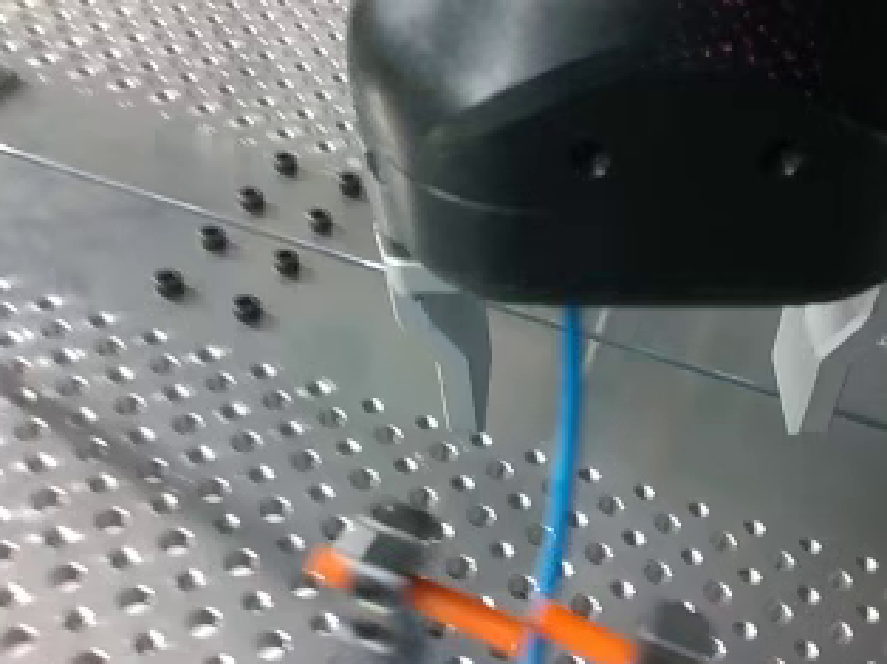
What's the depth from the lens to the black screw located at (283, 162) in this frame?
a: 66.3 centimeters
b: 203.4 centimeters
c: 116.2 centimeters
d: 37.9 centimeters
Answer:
d: 37.9 centimeters
